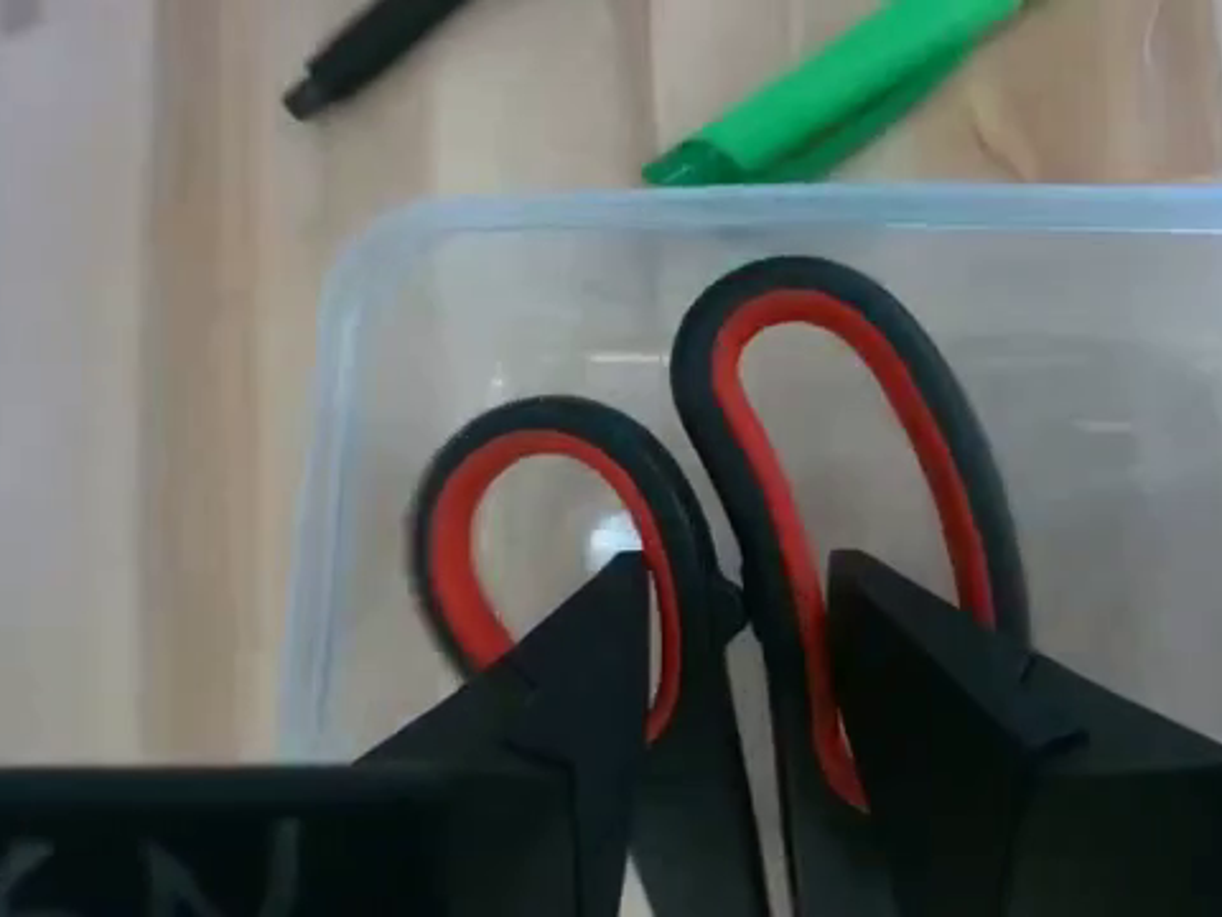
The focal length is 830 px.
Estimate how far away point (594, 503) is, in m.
0.14
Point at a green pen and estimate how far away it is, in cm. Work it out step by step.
Location: (787, 136)
Opposite edges: (812, 59), (866, 140)
Span in the image = √((866 − 812)² + (140 − 59)²) = 97 px
Real span ≈ 1.5 cm
Depth = focal length × real span ÷ span in the image = 830 × 1.5 ÷ 97 = 12.8 cm
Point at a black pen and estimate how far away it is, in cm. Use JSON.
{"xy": [334, 85], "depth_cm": 16.7}
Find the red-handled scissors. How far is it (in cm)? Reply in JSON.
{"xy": [780, 291], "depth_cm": 10.5}
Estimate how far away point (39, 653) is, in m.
0.18
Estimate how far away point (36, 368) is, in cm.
19.4
